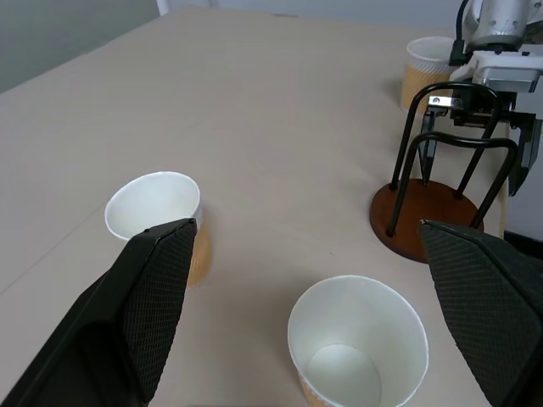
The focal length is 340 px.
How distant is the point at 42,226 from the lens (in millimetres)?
354

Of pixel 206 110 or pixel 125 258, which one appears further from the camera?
pixel 206 110

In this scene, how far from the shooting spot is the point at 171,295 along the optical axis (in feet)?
0.269

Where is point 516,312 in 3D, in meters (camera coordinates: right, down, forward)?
(0.046, 0.020, 0.062)

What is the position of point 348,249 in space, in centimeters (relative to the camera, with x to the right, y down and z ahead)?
(7.0, 4.1, 30.4)

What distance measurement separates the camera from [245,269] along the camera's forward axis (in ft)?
0.980

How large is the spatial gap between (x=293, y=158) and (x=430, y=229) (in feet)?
1.011

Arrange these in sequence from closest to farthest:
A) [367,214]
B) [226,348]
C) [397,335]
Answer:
[397,335] → [226,348] → [367,214]

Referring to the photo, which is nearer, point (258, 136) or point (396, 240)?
point (396, 240)

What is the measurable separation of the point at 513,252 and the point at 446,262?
1.8cm

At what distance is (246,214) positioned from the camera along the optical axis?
34.3 centimetres

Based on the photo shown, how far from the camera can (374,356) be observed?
22.1 cm

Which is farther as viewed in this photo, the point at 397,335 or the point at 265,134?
the point at 265,134

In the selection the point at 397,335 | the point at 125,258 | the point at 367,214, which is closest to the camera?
the point at 125,258

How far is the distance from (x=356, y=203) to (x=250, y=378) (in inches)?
7.66

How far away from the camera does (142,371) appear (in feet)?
0.220

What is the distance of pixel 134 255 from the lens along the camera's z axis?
7.1 cm

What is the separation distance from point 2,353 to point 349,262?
29.3 cm

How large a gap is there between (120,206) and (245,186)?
5.66 inches

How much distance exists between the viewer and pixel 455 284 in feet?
0.273

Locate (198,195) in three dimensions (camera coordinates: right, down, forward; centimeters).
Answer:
(-5.6, -0.8, 25.3)

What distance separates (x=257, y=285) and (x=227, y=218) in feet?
0.277

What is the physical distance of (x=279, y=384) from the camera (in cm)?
23.2
